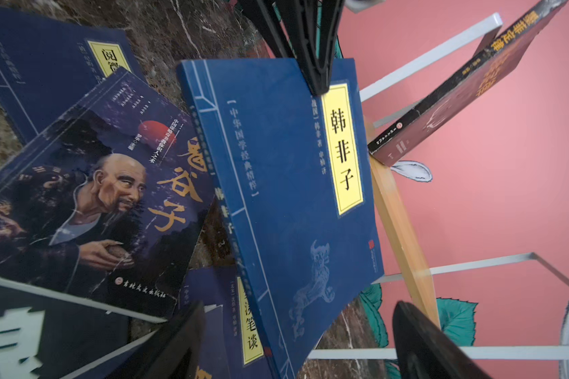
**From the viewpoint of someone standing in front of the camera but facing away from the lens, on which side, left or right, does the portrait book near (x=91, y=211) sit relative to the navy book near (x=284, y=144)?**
Left.

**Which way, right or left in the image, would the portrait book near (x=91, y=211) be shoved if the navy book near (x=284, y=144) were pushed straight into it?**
Left.

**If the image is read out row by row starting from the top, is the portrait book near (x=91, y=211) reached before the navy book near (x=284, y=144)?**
No.

